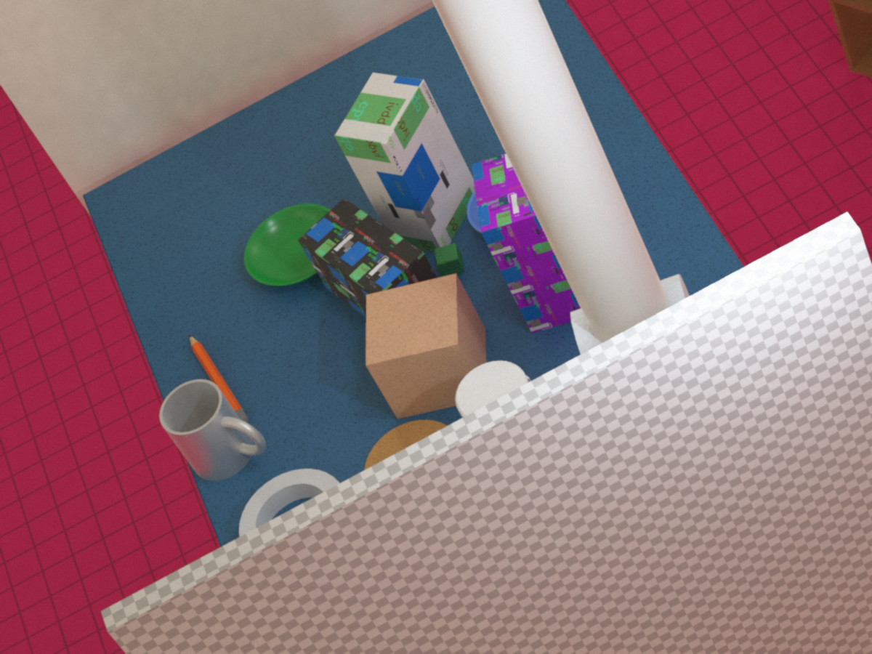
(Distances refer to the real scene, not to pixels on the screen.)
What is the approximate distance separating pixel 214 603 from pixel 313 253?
31.26 inches

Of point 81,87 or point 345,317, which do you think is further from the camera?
point 81,87

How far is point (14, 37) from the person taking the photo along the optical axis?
8.702ft

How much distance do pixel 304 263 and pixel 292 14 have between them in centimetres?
32.5

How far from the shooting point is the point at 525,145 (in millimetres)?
1904

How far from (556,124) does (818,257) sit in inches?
10.19

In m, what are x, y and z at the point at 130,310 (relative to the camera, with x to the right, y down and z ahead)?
(-0.326, -0.017, 2.649)

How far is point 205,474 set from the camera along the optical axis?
2456 millimetres

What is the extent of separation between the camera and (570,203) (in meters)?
1.957

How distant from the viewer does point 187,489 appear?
3.609 m

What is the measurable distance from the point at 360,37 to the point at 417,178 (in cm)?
38.9

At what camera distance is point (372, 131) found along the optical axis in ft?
7.982

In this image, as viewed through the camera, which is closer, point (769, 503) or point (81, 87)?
point (769, 503)

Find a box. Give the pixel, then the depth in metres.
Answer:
[361,256], 2.465 metres

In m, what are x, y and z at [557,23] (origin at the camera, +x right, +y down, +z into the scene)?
(0.132, -0.330, 2.698)

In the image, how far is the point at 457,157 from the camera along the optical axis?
8.309 feet

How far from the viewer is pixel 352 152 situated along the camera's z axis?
2.459 m

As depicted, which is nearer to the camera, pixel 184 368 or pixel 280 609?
pixel 280 609
